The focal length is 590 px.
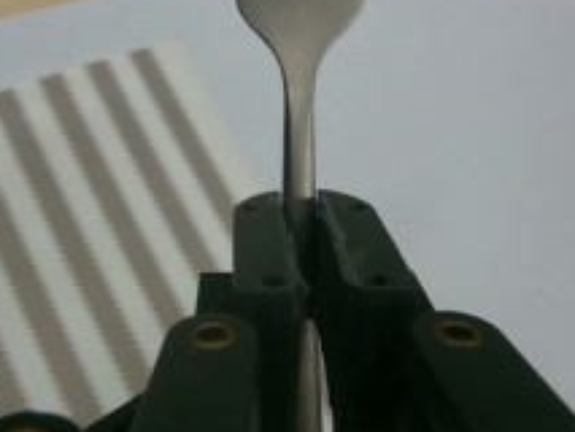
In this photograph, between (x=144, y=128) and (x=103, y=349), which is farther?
(x=144, y=128)

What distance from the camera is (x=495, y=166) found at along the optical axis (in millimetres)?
334

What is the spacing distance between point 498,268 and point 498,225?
0.081 ft

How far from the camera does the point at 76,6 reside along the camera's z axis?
279mm

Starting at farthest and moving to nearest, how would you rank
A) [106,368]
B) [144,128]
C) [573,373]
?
1. [573,373]
2. [144,128]
3. [106,368]

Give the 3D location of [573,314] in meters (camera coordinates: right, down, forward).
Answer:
(0.148, 0.051, 0.314)

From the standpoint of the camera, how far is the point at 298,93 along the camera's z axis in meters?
0.090

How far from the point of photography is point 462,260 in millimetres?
302

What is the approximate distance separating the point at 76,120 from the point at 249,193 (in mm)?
85

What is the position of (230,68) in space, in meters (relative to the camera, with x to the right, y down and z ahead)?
(-0.029, -0.075, 0.296)

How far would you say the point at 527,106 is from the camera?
36.0 cm

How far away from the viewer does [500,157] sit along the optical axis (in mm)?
337

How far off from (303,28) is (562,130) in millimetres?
320

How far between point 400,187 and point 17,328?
19.2 centimetres

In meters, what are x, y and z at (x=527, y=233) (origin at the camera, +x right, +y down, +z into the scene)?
(0.129, 0.009, 0.323)

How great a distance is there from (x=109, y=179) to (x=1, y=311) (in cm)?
7.0

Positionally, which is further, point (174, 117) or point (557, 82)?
point (557, 82)

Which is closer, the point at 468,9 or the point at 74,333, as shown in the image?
the point at 74,333

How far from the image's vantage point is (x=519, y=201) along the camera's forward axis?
33.0 cm

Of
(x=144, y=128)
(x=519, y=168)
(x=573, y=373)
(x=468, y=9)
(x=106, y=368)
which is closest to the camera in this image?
(x=106, y=368)

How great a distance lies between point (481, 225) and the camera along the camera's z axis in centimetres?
31.5

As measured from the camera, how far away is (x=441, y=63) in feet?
1.145

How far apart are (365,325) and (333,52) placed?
27.1 centimetres
